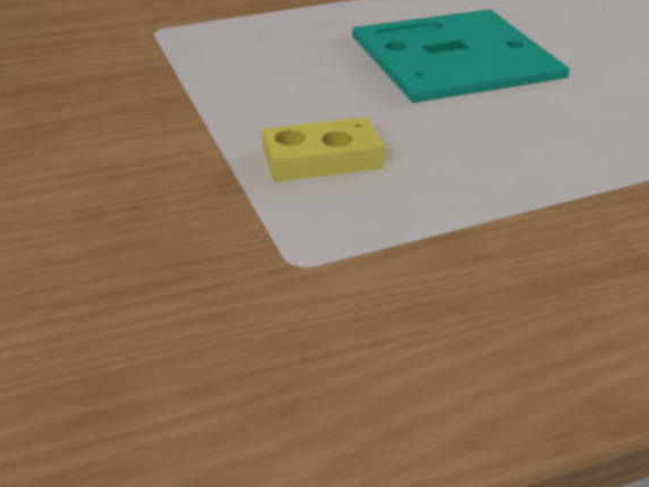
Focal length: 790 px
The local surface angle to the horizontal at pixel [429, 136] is 0°.
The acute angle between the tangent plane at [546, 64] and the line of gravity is 90°.
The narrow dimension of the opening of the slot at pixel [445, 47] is 19 millimetres.
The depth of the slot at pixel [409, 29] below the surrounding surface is 3 millimetres.
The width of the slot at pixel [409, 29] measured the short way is 19 millimetres.
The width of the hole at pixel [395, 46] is 20 millimetres.
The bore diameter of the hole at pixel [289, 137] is 22 millimetres.
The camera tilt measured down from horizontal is 38°.
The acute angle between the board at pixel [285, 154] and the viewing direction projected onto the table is 76°.
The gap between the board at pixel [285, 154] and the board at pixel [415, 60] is 67 millimetres.
